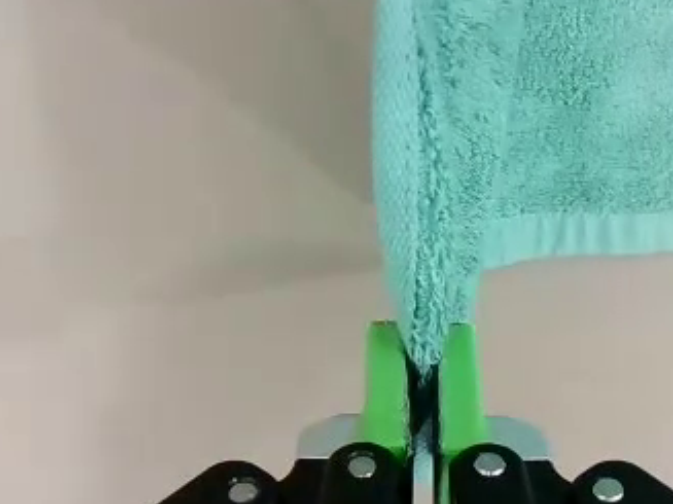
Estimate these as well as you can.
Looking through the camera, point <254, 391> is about 11 in away.
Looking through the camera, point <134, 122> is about 9 in away.
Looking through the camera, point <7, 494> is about 12 in away.
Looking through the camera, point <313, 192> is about 10 in away.
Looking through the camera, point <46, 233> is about 10 in away.
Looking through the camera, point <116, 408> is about 11 in away.
